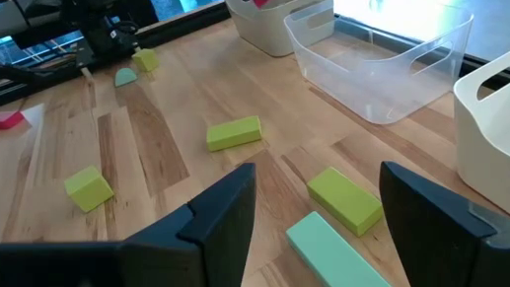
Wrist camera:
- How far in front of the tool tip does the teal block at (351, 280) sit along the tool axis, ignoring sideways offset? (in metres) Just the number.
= 0.060
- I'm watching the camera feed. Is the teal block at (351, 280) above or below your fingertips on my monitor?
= below
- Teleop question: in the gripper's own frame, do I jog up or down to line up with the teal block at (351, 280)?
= down
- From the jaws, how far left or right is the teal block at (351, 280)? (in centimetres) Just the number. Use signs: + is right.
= 2.8
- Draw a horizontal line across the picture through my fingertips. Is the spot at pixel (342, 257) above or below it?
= below
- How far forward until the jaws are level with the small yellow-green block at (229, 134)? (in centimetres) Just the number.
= 23.3
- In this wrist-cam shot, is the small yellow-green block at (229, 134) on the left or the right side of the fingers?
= left
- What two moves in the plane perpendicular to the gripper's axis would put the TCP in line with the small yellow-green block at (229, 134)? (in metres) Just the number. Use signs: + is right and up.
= (-0.080, -0.086)
